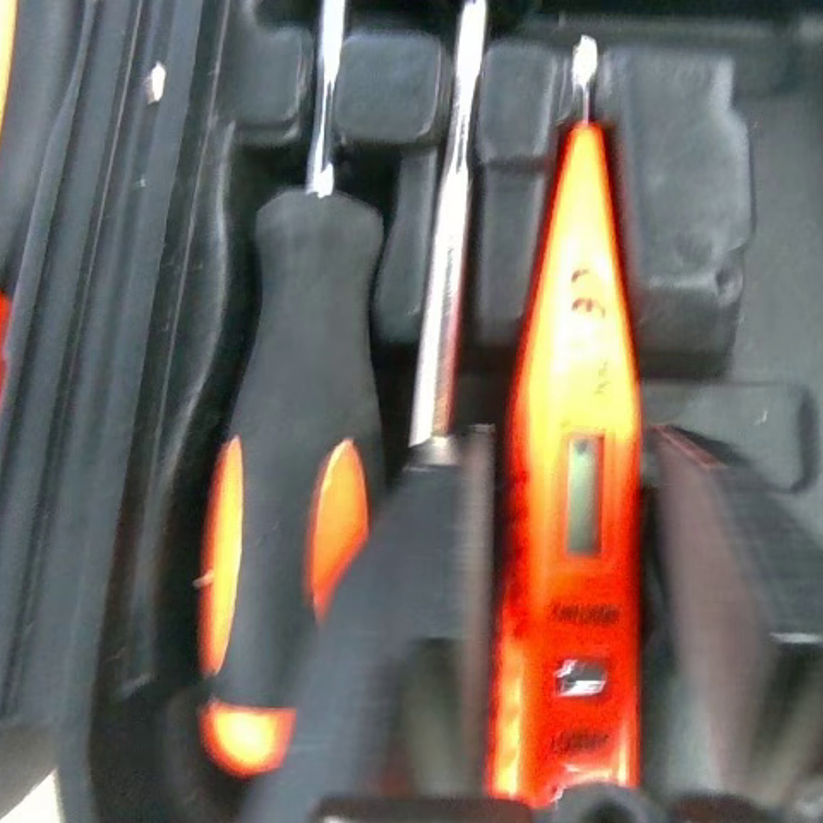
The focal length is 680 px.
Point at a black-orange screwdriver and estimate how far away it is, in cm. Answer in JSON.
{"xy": [300, 462], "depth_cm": 9.9}
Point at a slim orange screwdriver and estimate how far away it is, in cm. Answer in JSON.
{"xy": [563, 720], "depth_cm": 9.7}
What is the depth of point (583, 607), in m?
0.097
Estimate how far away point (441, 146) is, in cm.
11.4
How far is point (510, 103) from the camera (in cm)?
11.2
